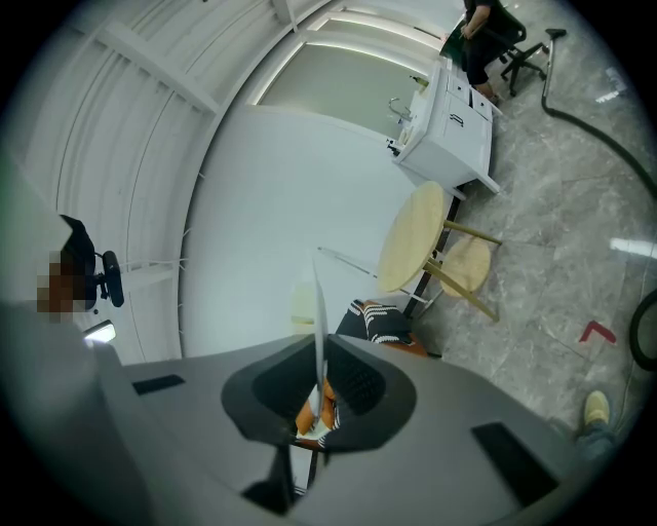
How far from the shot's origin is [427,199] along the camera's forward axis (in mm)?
539

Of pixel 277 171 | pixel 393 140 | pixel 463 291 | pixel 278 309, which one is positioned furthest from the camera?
pixel 278 309

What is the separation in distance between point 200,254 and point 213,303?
0.58 meters

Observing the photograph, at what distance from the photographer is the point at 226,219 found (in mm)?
1338

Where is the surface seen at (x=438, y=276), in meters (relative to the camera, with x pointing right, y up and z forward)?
(0.488, -0.076, 0.608)

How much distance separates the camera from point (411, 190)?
116.2 cm

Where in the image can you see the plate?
(316, 308)

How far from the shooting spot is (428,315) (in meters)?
1.13

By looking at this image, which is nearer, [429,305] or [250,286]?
[429,305]

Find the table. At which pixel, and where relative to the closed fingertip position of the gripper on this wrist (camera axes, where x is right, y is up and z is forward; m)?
(416,239), offset (0.337, 0.129, 0.437)

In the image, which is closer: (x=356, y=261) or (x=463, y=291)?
(x=463, y=291)

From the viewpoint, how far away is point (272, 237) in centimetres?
133.6

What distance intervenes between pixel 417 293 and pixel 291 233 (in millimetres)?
1288

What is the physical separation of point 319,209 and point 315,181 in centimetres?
24.0

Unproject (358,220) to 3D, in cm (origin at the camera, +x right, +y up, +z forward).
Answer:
(24.2, 32.8, 125.2)

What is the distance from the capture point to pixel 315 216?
4.177ft

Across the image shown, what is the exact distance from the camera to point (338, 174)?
1.19 metres

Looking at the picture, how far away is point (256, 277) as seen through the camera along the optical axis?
141.9 cm

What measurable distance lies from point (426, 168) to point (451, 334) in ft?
4.05
